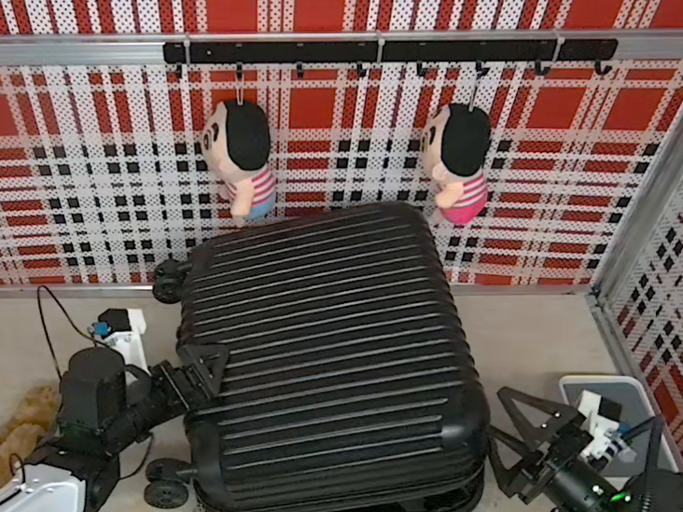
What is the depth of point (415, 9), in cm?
89.9
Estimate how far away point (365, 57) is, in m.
0.904
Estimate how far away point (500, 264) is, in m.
1.259
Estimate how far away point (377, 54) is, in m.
0.906
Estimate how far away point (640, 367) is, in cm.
118.0
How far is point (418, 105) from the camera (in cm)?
101.3
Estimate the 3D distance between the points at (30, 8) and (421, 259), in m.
0.606
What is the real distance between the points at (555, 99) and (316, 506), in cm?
69.7
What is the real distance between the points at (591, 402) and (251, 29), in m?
0.640
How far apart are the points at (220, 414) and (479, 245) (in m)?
0.684
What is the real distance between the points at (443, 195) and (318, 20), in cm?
30.1
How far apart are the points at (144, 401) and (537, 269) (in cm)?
83.6
